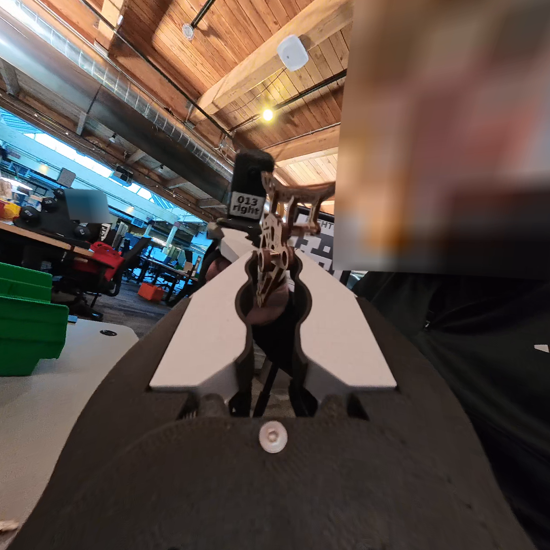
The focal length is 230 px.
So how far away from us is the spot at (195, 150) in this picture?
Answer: 3686 mm.
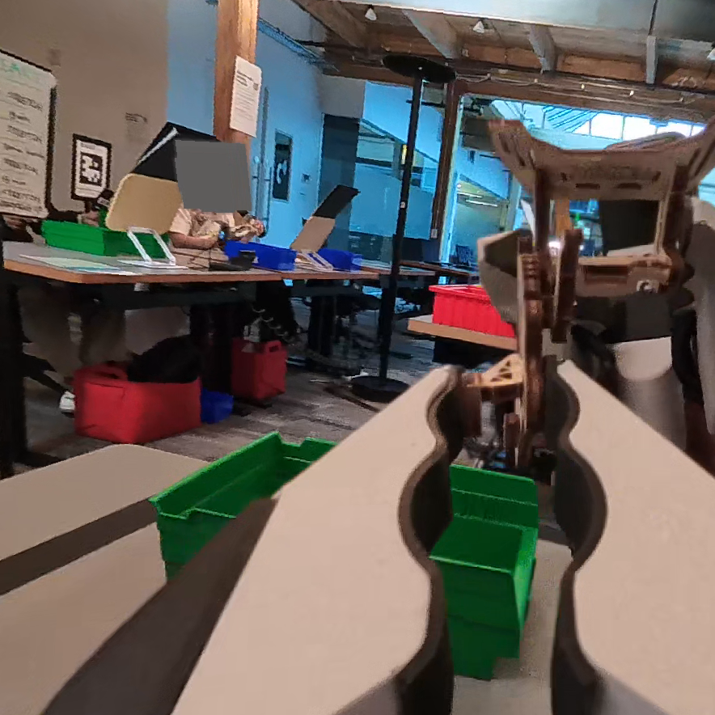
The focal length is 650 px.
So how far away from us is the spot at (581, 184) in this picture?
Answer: 141 mm.
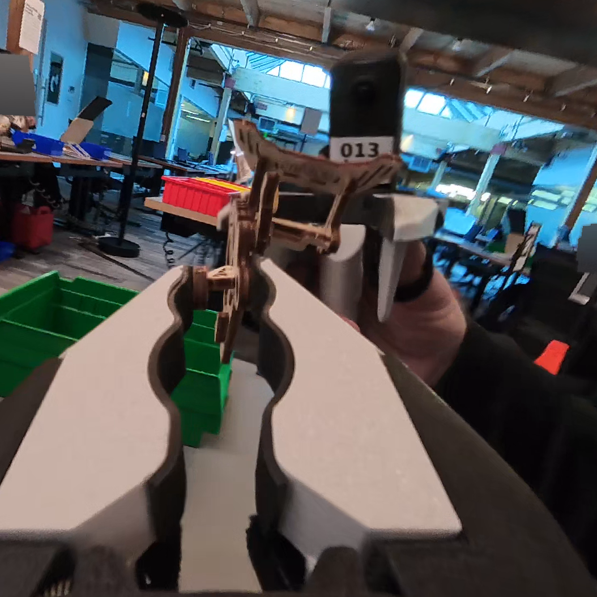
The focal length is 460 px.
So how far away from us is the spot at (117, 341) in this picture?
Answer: 93 mm.
